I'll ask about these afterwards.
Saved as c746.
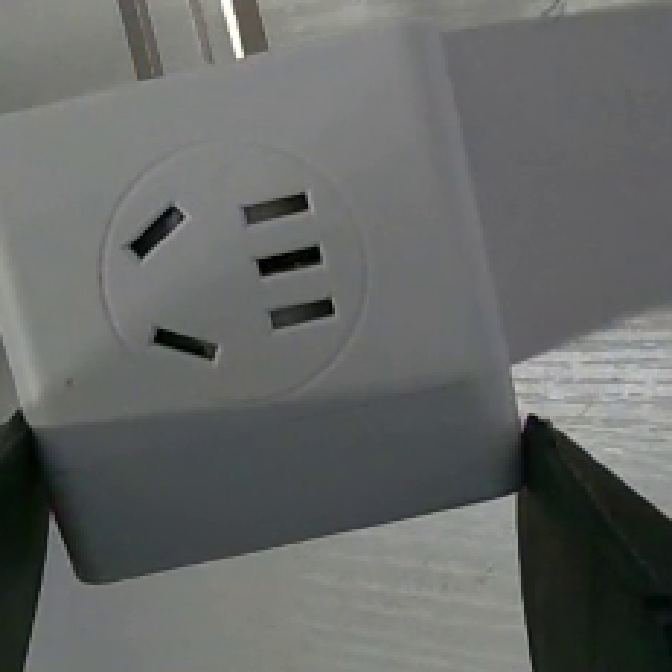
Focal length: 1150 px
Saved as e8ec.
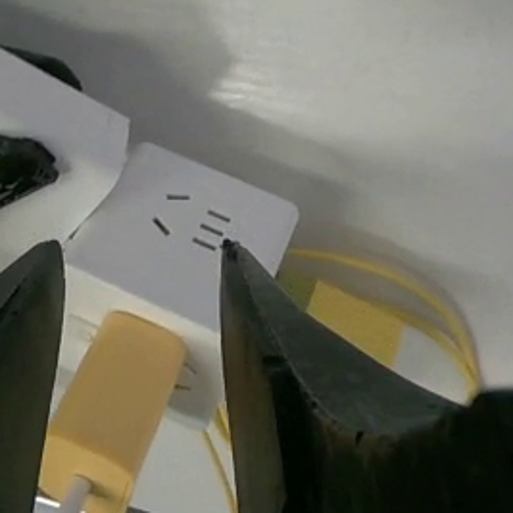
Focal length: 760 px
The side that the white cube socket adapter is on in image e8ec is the left.
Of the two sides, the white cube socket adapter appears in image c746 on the left.
